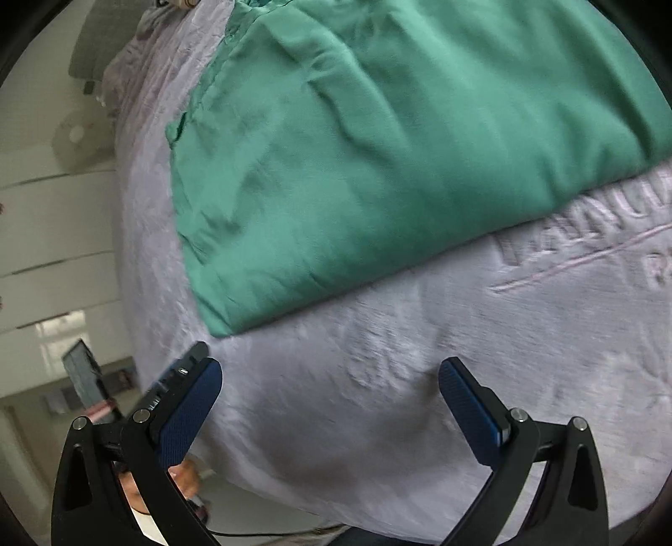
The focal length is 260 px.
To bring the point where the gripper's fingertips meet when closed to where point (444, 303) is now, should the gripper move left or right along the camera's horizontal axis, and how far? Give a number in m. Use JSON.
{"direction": "right", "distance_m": 0.053}

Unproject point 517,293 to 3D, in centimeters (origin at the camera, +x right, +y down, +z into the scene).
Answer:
(8.2, 0.4, 9.3)

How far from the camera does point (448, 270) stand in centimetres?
11.5

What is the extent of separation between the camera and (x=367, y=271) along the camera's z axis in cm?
12.7

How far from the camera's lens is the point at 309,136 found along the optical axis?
4.78 inches

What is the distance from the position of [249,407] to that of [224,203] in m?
0.206

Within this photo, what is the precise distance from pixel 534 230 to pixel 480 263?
3.1 cm

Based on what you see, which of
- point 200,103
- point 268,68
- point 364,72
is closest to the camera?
point 364,72

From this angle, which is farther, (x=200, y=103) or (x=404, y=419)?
(x=200, y=103)

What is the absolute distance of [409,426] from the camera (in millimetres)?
129

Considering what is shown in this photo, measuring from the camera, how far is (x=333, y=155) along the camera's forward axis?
0.115 m

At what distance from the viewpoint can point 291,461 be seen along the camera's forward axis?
213 mm

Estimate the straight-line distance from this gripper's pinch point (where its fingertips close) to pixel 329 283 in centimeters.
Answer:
4.0

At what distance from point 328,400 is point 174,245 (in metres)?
0.282

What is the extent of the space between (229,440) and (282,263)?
0.307 metres

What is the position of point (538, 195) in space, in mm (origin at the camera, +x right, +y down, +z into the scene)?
(83, -36, 74)

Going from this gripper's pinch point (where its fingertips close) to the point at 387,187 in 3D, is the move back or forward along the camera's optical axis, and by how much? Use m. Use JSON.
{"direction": "back", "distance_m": 0.028}

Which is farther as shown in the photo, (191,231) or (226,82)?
(191,231)

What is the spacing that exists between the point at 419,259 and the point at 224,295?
17.8cm

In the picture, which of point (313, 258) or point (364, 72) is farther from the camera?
point (313, 258)

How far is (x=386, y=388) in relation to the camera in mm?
138

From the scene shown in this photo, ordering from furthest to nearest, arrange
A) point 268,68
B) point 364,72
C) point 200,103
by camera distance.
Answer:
point 200,103 → point 268,68 → point 364,72

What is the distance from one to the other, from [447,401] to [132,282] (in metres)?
0.697

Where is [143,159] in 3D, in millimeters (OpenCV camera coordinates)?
(-381, -254, 372)

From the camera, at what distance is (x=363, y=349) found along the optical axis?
14.8cm

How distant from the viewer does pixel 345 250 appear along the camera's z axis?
125 mm

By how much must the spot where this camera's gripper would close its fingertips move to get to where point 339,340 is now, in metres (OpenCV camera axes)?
(0.003, -0.002, 0.030)
